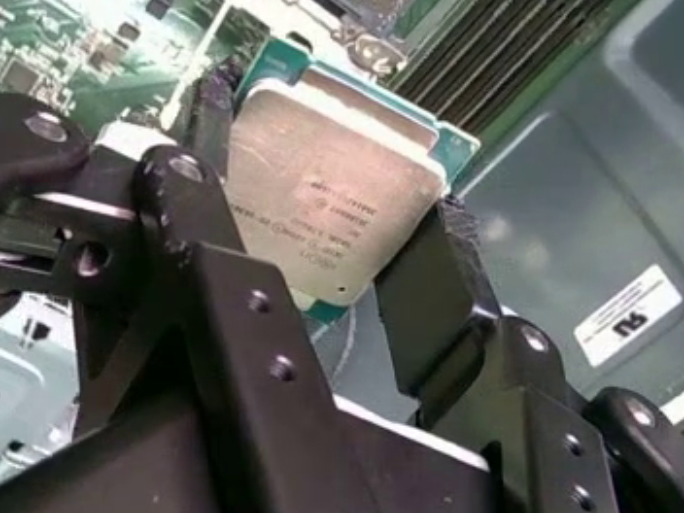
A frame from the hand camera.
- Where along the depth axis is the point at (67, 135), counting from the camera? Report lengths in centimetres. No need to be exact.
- ~10 centimetres
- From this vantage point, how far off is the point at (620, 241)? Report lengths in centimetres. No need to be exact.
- ~23 centimetres
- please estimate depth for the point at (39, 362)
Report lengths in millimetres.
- ~248 millimetres
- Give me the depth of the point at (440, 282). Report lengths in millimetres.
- ~141 millimetres
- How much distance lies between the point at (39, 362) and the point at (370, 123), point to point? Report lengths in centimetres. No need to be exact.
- ~16 centimetres
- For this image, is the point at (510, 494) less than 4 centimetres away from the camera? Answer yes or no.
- no
